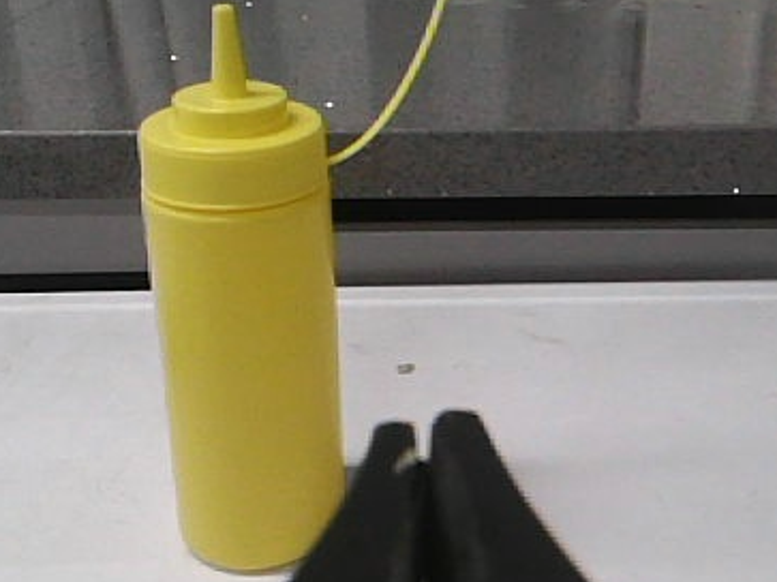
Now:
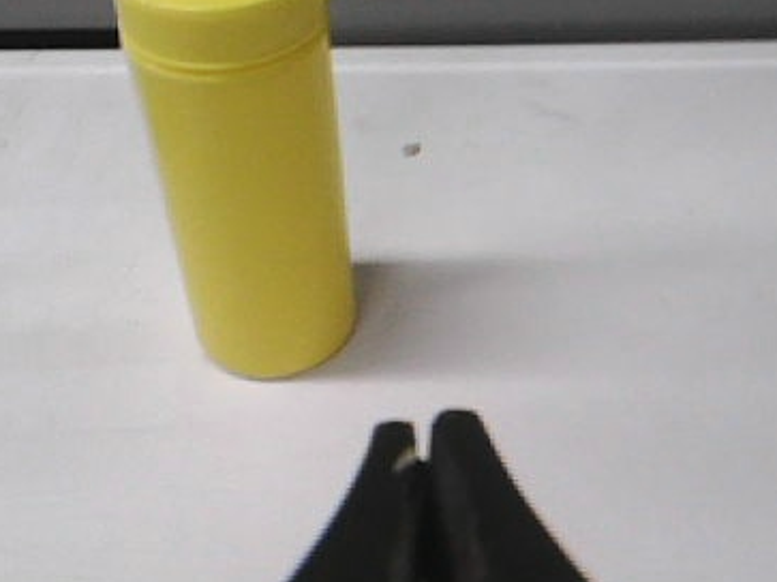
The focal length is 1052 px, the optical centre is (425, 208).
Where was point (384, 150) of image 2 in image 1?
[379, 369]
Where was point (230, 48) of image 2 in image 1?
[239, 189]
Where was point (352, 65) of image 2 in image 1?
[353, 299]
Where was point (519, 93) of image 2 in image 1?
[513, 321]
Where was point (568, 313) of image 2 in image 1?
[567, 509]
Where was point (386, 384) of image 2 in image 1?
hidden
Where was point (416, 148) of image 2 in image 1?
[410, 367]
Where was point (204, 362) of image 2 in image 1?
[191, 556]
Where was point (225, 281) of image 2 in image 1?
[219, 448]
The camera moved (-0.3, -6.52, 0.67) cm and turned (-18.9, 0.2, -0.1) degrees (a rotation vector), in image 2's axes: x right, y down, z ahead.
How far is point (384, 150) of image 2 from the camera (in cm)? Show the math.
Same point in image 1: (379, 369)
Lens distortion: small
With the camera's turn undone = (379, 369) rotated by (18.9, -0.2, 0.1) degrees = (375, 19)
Parallax in y = 19 − 150 = -131 px
Pixels from centre = 19 − 208 = -189 px
Depth = (focal length × move down − pixels from centre × move ahead) / parallax = (1052 × (-6.52) − (-189) × 0.67) / (-131) = (-6859.04 − (-126.63)) / (-131) = -6732.41 / (-131) = 51.4 cm
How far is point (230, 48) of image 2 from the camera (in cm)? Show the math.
Same point in image 1: (239, 189)
Lens distortion: small
With the camera's turn undone = (239, 189) rotated by (18.9, -0.2, 0.1) degrees = (224, -174)
Parallax in y = -174 − 48 = -222 px
Pixels from centre = -174 − 208 = -382 px
Depth = (focal length × move down − pixels from centre × move ahead) / parallax = (1052 × (-6.52) − (-382) × 0.67) / (-222) = (-6859.04 − (-255.94)) / (-222) = -6603.1 / (-222) = 29.7 cm
